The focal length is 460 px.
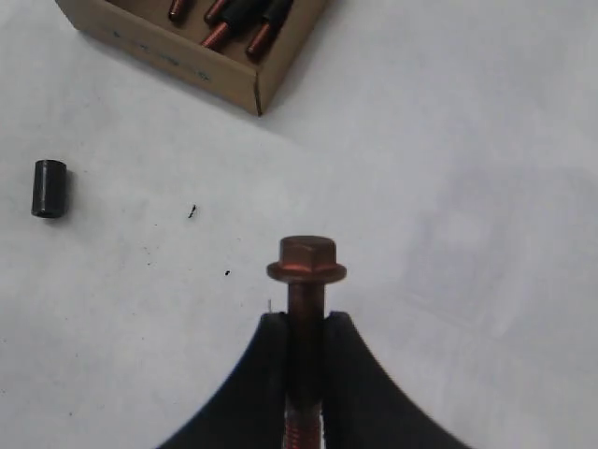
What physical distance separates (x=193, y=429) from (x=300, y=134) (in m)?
0.261

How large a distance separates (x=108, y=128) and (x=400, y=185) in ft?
0.657

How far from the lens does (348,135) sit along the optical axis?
313 mm

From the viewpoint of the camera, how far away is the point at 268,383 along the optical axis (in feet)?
0.255

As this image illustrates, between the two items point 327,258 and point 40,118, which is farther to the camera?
point 40,118

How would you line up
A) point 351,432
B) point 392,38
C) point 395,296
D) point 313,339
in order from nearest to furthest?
point 351,432
point 313,339
point 395,296
point 392,38

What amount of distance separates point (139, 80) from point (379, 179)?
180 mm

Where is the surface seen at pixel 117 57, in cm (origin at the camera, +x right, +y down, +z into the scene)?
(-13.1, -10.3, 32.2)

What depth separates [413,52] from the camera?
1.086 ft

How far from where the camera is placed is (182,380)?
270 mm

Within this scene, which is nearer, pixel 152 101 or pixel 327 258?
pixel 327 258

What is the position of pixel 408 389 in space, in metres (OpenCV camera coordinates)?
(0.063, 0.111, 0.273)

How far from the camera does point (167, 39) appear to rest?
27.5cm

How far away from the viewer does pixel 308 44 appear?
13.02 inches

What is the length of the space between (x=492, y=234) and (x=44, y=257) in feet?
0.940

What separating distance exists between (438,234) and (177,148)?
0.183 m

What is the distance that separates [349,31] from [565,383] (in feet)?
0.895

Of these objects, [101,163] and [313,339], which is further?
[101,163]

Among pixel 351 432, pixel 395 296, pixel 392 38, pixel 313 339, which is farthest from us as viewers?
pixel 392 38

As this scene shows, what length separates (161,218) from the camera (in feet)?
0.964

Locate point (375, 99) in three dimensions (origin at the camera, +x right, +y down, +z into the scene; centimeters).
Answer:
(5.1, -7.3, 32.1)

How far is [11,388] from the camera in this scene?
0.266m

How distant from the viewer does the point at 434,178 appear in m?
0.308
